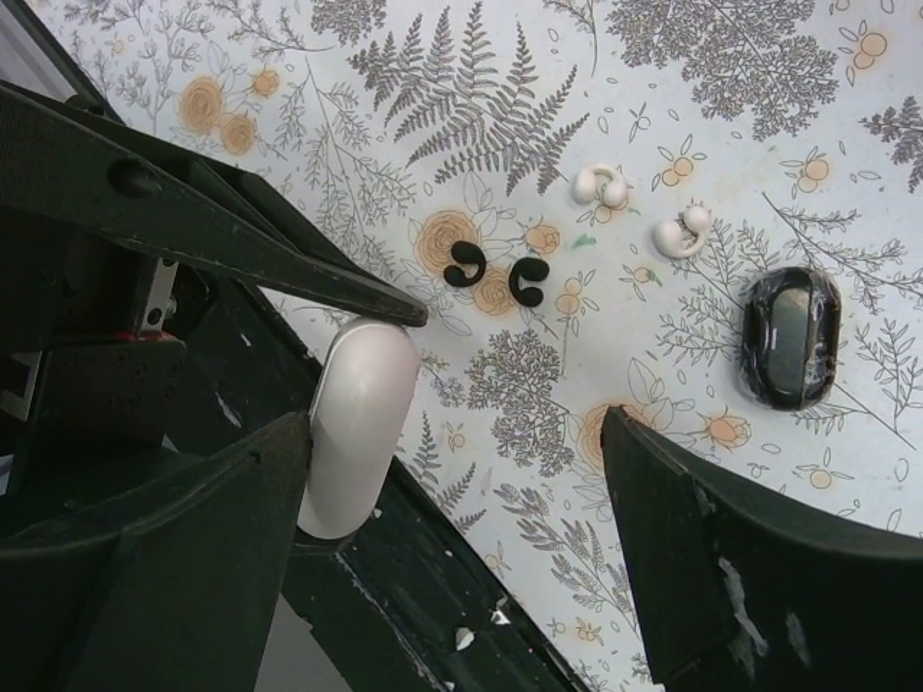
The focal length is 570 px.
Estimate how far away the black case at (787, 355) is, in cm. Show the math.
True size ≈ 6.6 cm
Opposite edges: (782, 410), (796, 267)
Apparent size = sqrt((796 - 782)^2 + (410 - 267)^2) = 144 px
Depth = focal length * true size / apparent size = 570 * 6.6 / 144 = 26.1 cm
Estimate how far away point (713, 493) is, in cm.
9.1
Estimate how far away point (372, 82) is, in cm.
35.0
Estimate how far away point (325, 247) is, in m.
0.172
